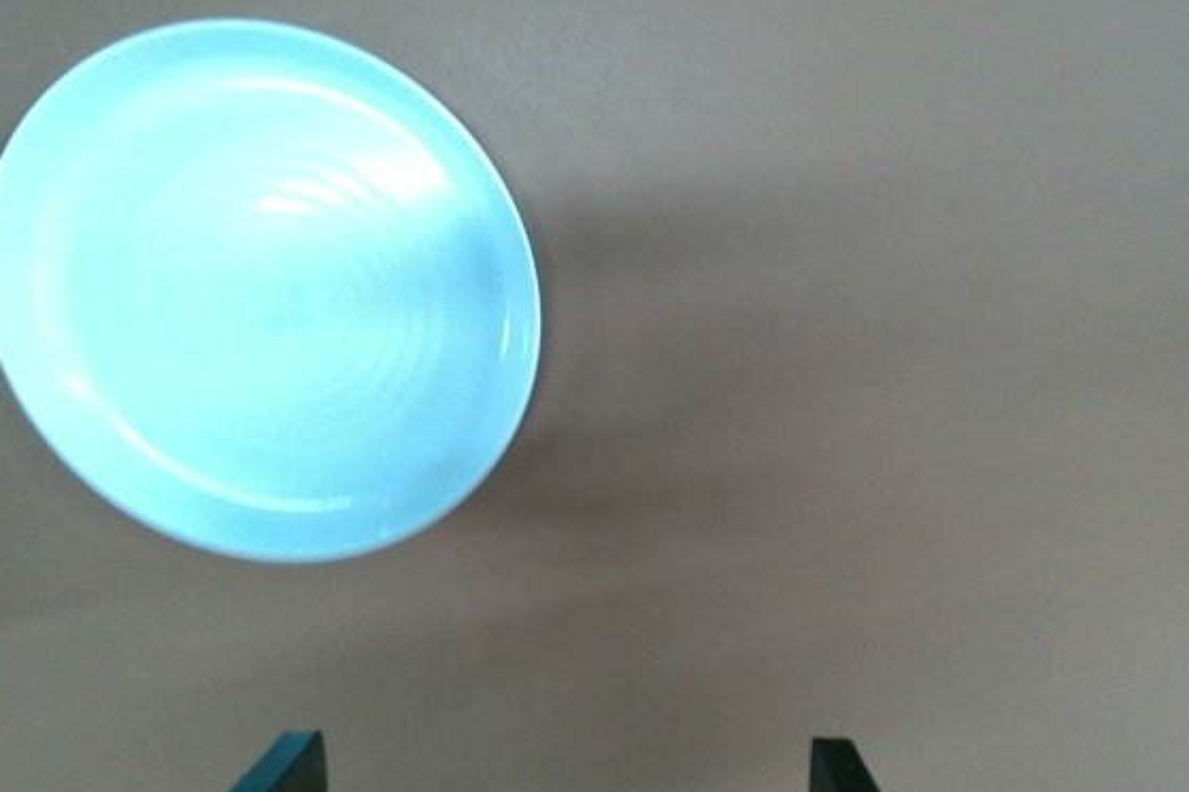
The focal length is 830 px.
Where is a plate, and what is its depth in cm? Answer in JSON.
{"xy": [258, 265], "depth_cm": 29.6}
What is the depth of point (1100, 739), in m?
0.417
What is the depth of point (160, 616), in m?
0.335
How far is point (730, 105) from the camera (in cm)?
29.9
